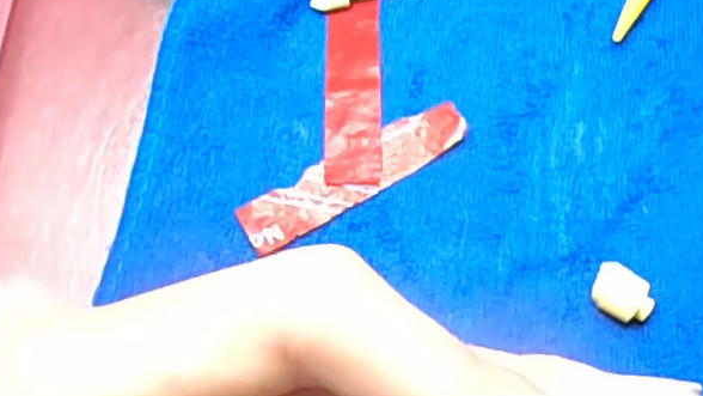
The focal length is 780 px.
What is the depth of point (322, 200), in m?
0.186
